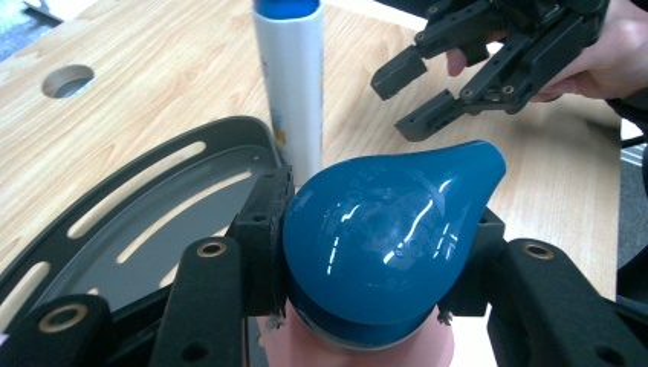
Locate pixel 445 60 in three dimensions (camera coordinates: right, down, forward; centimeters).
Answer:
(13.3, -13.6, 36.3)

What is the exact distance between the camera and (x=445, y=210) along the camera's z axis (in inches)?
2.88

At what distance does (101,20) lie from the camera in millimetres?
391

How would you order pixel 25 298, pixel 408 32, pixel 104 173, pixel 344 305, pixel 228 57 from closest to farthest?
pixel 344 305 < pixel 25 298 < pixel 104 173 < pixel 228 57 < pixel 408 32

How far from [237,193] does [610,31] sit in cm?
26.8

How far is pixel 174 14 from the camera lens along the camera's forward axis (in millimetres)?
400

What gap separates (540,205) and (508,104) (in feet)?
0.408

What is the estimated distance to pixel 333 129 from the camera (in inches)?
12.12

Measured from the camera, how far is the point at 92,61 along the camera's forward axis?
35.3 cm

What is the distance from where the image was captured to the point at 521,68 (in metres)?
0.186

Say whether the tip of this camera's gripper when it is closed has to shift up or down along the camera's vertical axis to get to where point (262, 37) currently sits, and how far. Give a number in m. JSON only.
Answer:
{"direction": "up", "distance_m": 0.080}

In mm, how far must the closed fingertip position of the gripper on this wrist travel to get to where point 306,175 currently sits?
146

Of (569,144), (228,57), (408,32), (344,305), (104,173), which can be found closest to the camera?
(344,305)

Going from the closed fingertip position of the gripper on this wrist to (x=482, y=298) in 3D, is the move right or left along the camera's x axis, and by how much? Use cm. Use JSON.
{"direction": "right", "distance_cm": 3.0}

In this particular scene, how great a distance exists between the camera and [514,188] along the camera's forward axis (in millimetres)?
279

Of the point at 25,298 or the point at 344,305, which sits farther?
the point at 25,298

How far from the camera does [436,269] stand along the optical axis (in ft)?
0.225

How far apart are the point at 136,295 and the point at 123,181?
0.268 ft

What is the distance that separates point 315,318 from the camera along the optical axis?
0.077m

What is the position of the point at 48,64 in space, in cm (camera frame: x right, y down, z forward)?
(-29.3, -12.6, 35.0)

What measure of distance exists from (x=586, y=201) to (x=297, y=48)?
270 millimetres

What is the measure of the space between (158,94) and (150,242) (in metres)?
0.161

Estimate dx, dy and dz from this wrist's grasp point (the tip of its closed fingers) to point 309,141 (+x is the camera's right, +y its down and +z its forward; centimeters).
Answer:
(-2.0, -3.6, 11.4)

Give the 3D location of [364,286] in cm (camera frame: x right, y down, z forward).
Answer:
(0.8, 2.0, 6.6)

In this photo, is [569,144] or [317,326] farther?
[569,144]

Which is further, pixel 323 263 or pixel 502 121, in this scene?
pixel 502 121

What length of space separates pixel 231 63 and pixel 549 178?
32.7 centimetres
